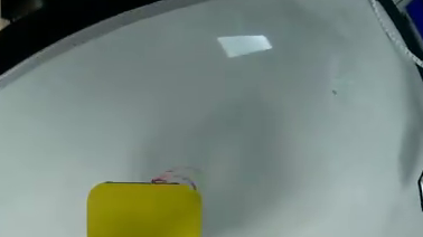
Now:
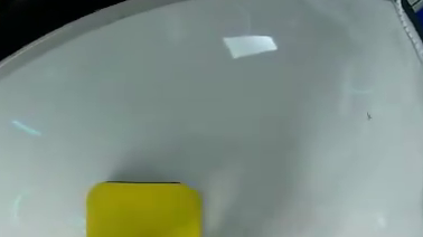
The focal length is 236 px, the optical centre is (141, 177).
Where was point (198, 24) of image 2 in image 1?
[190, 27]
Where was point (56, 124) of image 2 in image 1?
[85, 101]
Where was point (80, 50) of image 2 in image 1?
[101, 47]
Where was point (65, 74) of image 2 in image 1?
[90, 64]
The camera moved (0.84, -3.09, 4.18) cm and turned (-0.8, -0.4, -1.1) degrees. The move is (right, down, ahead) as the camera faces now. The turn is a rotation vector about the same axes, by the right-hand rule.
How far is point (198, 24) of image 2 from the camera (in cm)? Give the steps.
Match in image 1: (190, 27)
Lens distortion: too large to triangulate
Depth by eye: about 12.4 cm
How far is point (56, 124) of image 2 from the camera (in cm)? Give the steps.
Match in image 1: (85, 101)
Lens distortion: too large to triangulate
Depth by eye: about 12.9 cm
